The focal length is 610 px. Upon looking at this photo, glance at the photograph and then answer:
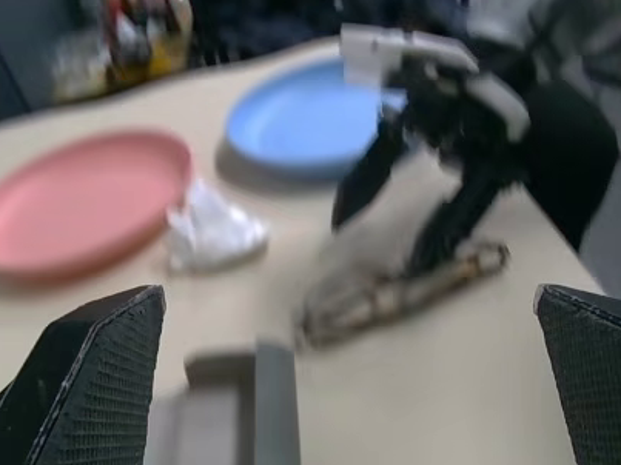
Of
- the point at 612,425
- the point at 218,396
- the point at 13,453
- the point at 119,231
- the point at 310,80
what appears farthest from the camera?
the point at 310,80

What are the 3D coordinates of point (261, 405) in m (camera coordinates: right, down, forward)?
(-0.022, 0.076, 0.267)

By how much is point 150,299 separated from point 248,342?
0.828ft

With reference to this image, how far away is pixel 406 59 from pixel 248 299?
6.54 inches

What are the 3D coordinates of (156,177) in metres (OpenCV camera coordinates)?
(-0.131, -0.047, 0.518)

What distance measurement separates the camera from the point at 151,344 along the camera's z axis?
9.7 cm

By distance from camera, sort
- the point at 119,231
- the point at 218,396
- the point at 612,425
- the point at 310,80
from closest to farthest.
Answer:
the point at 612,425 → the point at 218,396 → the point at 119,231 → the point at 310,80

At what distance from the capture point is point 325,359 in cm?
32.4

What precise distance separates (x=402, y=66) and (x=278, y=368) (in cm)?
16.5

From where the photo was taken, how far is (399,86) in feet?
1.064

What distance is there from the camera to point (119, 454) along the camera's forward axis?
0.078m

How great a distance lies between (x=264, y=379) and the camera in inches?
11.00

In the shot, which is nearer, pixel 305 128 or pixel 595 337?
pixel 595 337

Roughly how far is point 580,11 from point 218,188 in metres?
0.282

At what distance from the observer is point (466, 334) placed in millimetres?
319

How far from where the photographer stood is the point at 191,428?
29.6 centimetres

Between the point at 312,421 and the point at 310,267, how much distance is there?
11.7cm

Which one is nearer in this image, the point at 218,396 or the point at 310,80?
the point at 218,396

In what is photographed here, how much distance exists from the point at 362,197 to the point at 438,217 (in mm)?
58

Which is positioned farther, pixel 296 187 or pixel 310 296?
pixel 296 187

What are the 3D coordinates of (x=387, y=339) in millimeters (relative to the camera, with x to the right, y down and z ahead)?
(41, 57, 327)

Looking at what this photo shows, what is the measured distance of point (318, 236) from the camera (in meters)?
0.411

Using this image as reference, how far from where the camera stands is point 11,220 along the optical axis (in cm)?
50.5
